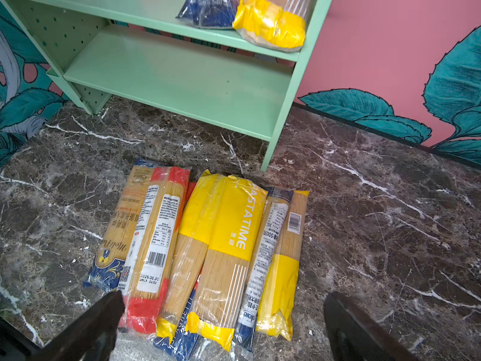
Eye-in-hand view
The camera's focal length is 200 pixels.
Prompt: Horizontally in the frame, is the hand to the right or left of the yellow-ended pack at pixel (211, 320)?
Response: right

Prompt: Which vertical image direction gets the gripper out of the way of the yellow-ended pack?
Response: up

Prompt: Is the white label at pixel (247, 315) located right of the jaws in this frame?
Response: yes

